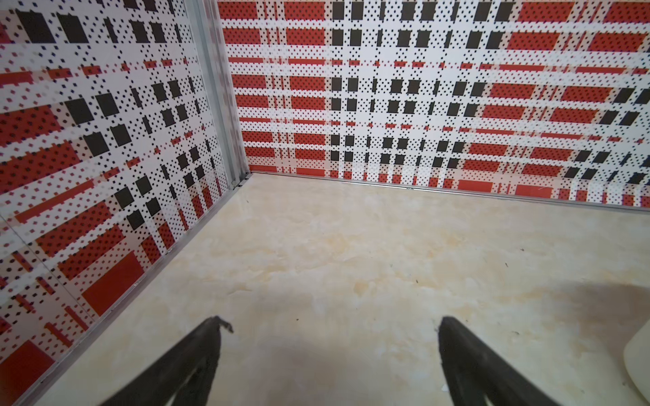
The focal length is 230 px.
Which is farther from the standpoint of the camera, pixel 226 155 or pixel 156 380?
pixel 226 155

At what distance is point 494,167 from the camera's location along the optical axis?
1.513 feet

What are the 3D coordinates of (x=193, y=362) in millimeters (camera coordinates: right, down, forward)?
(-46, 51, 77)

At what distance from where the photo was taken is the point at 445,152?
46.0cm

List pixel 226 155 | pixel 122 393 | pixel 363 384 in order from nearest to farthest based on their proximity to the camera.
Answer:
pixel 122 393 → pixel 363 384 → pixel 226 155

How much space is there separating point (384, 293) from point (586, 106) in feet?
1.532

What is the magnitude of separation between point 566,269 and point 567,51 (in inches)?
12.23

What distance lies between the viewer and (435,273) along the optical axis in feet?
0.928

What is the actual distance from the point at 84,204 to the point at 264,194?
23.1 cm

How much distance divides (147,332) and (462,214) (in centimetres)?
45.0

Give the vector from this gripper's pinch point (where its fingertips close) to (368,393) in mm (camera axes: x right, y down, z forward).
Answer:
(34, 95, 90)

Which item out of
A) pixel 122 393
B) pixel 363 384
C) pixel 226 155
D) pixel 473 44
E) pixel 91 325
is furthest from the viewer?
pixel 226 155

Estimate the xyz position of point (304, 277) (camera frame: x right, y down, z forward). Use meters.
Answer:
(-0.027, 0.087, 0.275)

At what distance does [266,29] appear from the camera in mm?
386

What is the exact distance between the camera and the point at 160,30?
31.4cm

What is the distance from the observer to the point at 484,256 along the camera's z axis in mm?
309

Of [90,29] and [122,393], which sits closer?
[122,393]

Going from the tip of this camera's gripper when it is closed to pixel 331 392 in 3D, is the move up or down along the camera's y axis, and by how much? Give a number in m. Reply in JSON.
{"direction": "down", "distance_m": 0.095}

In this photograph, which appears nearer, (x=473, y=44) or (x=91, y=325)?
(x=91, y=325)

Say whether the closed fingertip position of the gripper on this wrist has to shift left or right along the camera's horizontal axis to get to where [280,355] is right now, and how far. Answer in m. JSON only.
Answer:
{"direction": "left", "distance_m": 0.042}

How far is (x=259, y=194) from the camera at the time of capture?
0.424 meters

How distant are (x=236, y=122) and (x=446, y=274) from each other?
45.3 centimetres

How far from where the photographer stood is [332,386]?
18.8 cm

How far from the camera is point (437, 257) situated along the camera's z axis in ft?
1.002

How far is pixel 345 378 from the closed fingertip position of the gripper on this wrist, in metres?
0.134

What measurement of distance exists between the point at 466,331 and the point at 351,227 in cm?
27.2

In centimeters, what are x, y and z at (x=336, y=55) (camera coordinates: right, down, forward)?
(1.6, -23.6, 39.4)
